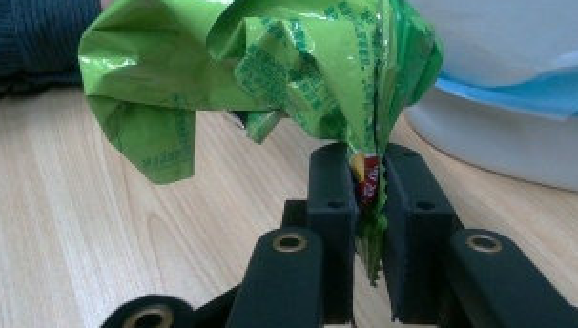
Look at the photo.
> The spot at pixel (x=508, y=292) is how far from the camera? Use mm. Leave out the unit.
58
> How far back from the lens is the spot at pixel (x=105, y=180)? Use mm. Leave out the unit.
246
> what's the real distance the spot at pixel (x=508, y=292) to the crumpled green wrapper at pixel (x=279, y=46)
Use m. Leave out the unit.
0.065
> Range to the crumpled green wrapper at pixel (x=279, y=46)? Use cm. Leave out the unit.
9.2
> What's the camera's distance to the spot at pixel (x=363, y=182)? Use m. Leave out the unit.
0.094
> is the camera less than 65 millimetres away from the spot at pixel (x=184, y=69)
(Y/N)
N.
